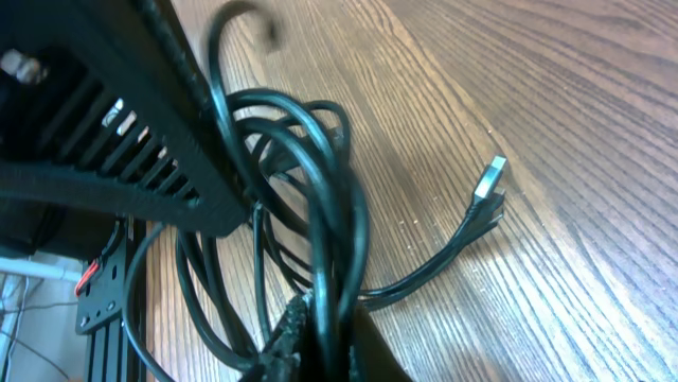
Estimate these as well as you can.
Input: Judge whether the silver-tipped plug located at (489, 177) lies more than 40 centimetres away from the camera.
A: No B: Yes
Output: A
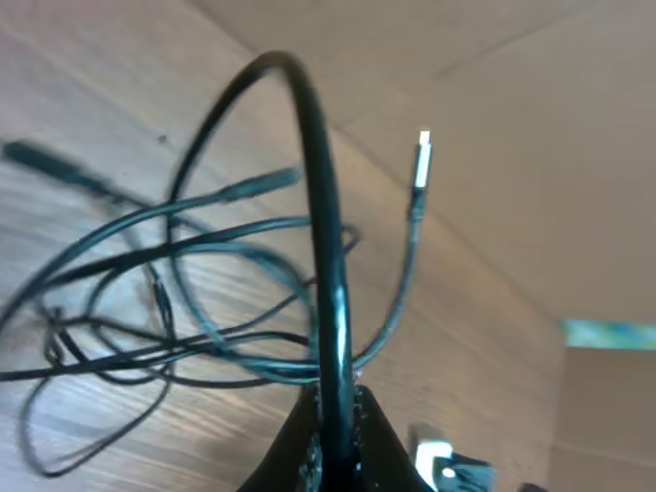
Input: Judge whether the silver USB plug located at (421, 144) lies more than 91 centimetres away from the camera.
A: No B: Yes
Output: A
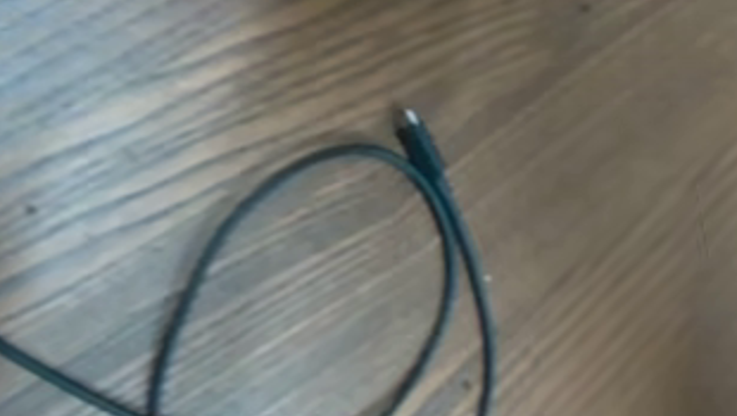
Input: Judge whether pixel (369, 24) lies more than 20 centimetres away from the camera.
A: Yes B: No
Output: A
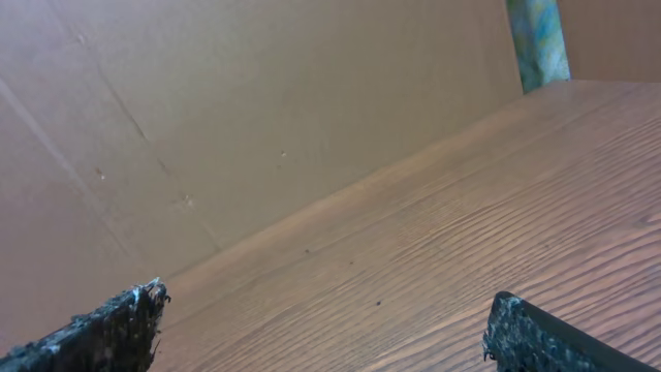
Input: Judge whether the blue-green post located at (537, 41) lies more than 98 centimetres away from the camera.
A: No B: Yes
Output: A
